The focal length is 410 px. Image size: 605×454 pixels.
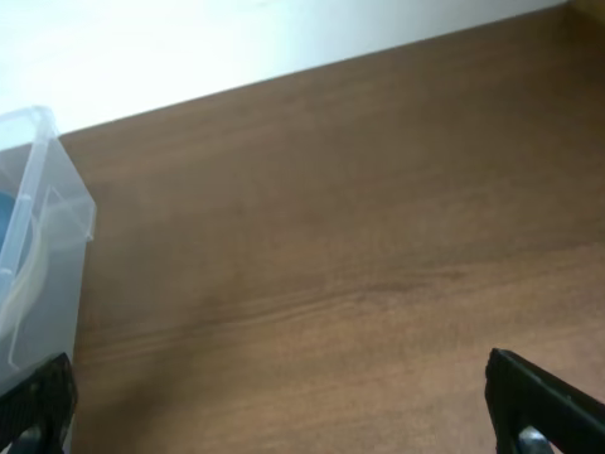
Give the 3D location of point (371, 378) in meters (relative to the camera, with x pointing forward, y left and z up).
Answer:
(0.342, -0.056, -0.125)

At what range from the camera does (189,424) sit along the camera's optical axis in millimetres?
333

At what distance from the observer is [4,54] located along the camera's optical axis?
531mm

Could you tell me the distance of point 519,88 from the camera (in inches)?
22.14

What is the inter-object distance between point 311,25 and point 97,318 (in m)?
0.501

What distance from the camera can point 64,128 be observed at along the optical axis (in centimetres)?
62.6

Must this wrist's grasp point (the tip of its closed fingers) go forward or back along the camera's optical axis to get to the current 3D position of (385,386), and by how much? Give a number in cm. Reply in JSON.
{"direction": "forward", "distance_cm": 24.3}

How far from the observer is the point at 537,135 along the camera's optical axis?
0.502 meters

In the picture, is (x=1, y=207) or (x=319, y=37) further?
(x=319, y=37)

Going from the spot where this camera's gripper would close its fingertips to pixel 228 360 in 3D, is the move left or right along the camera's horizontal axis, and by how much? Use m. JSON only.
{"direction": "left", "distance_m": 0.059}

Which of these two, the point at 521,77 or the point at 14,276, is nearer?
the point at 14,276

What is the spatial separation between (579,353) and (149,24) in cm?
61.6

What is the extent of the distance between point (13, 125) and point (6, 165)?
5.9 centimetres

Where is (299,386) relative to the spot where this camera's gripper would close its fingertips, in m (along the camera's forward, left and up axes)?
(0.249, -0.005, -0.099)

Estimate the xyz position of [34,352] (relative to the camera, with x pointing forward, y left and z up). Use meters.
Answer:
(0.314, 0.218, -0.102)

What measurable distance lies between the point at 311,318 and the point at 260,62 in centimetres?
43.2

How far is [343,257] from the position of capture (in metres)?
0.422

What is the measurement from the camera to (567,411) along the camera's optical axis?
0.071m

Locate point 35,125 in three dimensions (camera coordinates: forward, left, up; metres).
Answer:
(0.430, 0.297, 0.113)

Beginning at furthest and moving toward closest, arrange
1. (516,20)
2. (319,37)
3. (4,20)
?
(516,20), (319,37), (4,20)

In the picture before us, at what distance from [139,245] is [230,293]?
0.137 meters

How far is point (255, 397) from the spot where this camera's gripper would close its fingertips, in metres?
0.272

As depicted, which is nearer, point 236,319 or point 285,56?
point 236,319

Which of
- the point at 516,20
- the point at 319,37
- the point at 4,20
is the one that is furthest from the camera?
the point at 516,20

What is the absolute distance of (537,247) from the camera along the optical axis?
404mm

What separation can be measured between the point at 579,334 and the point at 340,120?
0.362 meters

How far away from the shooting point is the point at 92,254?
1.518ft
